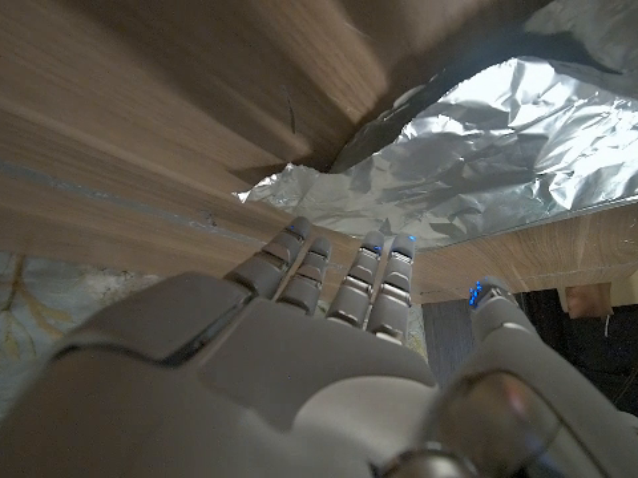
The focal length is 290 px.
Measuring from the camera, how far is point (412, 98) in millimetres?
162

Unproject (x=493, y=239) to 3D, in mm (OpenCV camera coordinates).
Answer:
(243, 1, 379)

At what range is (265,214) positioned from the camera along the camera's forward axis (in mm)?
315

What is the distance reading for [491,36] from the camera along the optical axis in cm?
13.0

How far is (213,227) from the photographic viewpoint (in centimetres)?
34.6

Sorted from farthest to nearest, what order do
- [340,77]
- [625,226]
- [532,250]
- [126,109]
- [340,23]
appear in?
[532,250] > [625,226] > [126,109] > [340,77] > [340,23]

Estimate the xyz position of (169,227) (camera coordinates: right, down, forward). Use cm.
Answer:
(-15.8, -1.1, 34.8)

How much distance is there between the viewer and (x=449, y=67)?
0.14 meters

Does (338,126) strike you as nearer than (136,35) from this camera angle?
No

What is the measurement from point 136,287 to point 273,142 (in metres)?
0.43

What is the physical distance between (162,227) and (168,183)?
0.10 m

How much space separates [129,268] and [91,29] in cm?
43.4

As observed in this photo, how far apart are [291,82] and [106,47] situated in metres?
0.08

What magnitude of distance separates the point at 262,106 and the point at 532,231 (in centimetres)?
35.5

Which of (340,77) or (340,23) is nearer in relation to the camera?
(340,23)

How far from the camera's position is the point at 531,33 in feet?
0.41

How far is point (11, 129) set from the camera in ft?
0.68

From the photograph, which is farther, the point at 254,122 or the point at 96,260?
the point at 96,260

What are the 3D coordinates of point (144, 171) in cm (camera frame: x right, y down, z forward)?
(-12.9, -4.6, 24.6)

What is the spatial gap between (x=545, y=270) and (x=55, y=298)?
32.66 inches

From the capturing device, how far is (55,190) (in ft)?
0.91

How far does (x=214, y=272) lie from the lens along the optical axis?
541 millimetres

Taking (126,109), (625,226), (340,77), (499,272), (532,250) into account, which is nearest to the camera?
(340,77)
